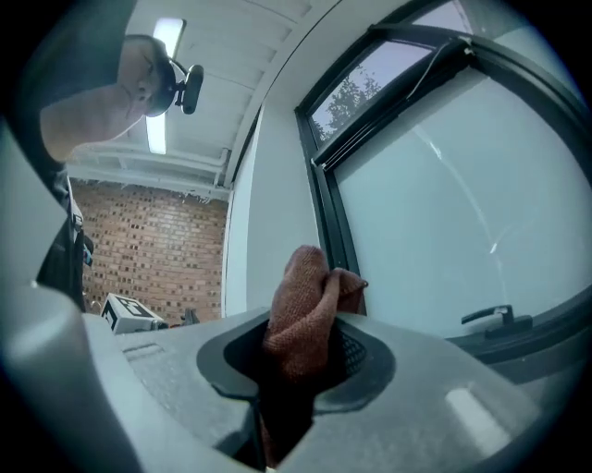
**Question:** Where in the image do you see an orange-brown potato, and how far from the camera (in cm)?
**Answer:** Not in the image.

